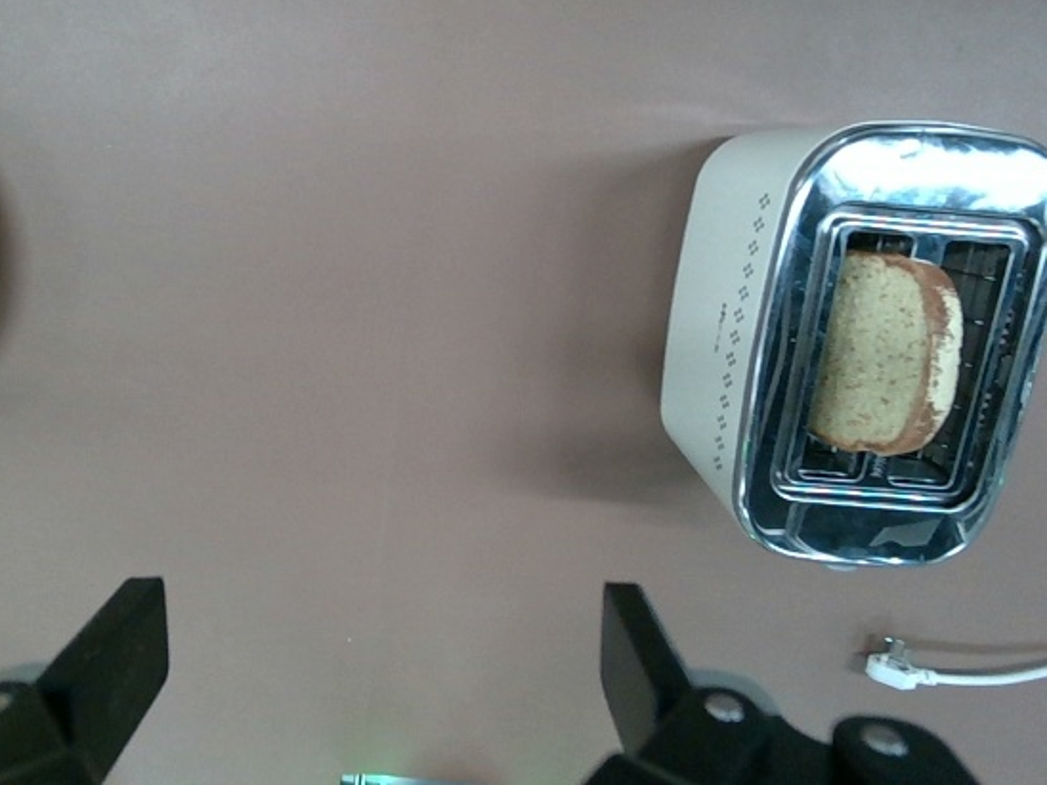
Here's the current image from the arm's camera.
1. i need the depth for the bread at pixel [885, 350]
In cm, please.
38.1 cm
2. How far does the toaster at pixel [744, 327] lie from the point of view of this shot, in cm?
42.3 cm
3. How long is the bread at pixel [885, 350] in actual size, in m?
0.105 m
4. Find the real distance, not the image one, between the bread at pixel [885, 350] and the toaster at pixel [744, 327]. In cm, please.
7.2 cm
